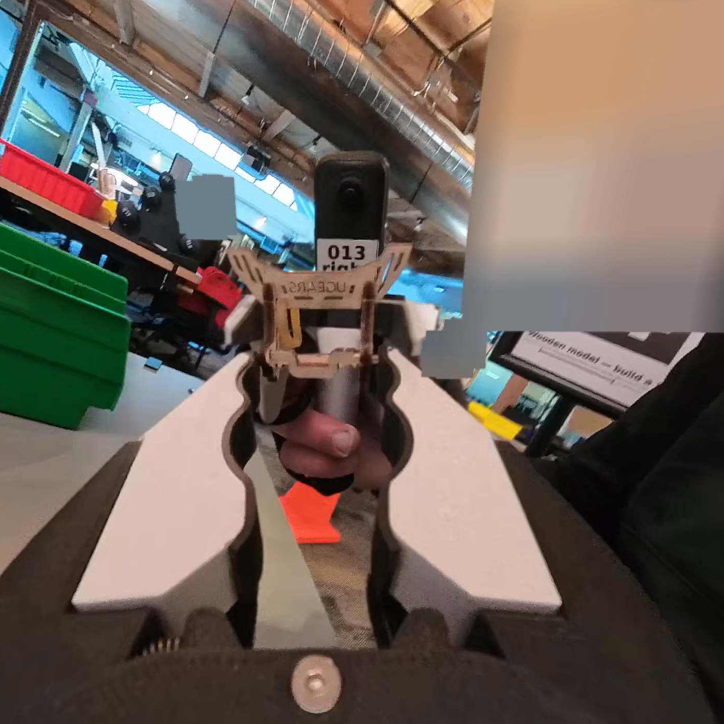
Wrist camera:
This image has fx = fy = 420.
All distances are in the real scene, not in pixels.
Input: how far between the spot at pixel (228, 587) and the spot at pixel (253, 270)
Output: I'd say 98mm.
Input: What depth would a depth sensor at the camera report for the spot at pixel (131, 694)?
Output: The depth is 42mm.
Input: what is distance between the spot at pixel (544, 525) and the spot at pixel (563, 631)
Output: I'd say 19mm.
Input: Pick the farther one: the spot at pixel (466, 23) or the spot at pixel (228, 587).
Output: The spot at pixel (466, 23) is the farther one.
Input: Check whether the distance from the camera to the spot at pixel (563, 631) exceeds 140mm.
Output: no
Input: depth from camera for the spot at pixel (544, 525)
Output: The depth is 75mm.
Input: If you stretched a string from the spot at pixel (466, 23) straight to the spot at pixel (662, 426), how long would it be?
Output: Estimated: 4315mm.
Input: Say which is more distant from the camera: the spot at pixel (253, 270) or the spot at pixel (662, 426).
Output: The spot at pixel (662, 426) is deeper.
